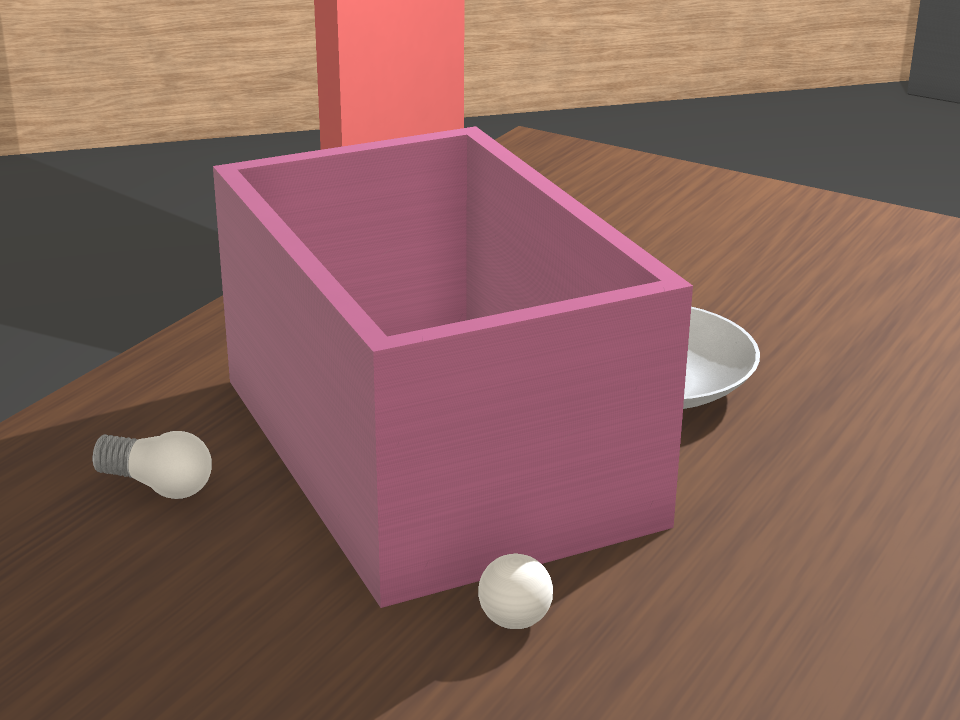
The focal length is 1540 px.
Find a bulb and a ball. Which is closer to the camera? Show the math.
Bulb: pixel (157, 461), depth ≈ 97.7 cm
Ball: pixel (515, 591), depth ≈ 86.0 cm
Compare the depths: 86.0 < 97.7
Closer to the camera: ball
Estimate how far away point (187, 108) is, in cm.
361.1
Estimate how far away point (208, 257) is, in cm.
305.7
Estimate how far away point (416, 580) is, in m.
0.903
